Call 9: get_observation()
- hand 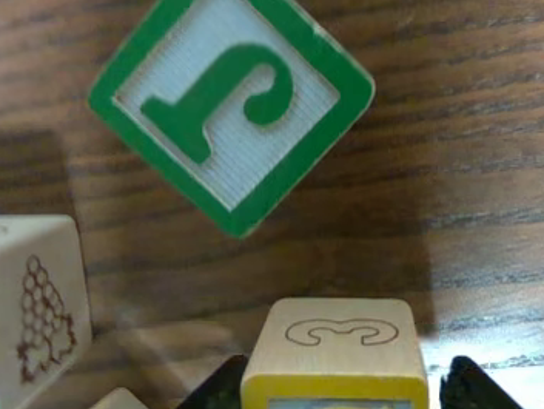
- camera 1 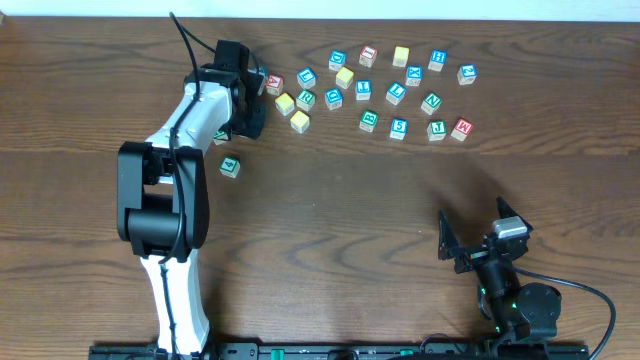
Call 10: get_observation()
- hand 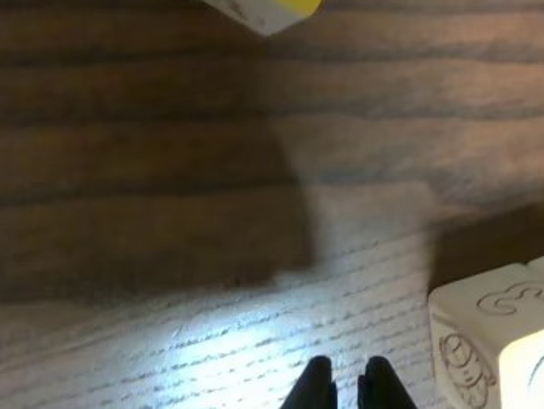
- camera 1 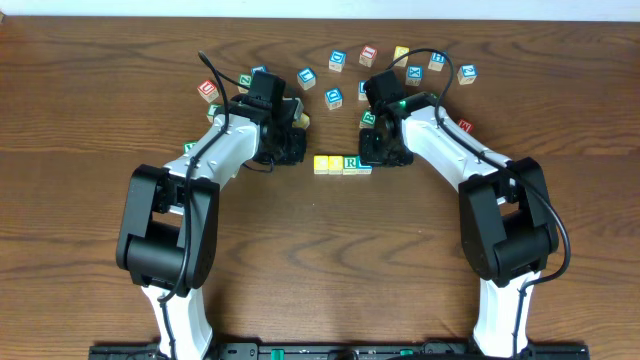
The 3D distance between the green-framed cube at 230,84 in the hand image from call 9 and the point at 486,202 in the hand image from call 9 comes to 57 mm.
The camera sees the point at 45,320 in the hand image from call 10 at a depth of 105 mm.
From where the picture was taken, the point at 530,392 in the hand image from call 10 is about 97 mm away.
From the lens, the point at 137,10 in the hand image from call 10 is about 97 mm away.
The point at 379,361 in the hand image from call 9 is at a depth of 76 mm.
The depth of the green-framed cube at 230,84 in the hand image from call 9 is 69 mm.
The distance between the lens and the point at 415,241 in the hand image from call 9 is 100 mm.
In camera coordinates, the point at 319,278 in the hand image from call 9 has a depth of 105 mm.
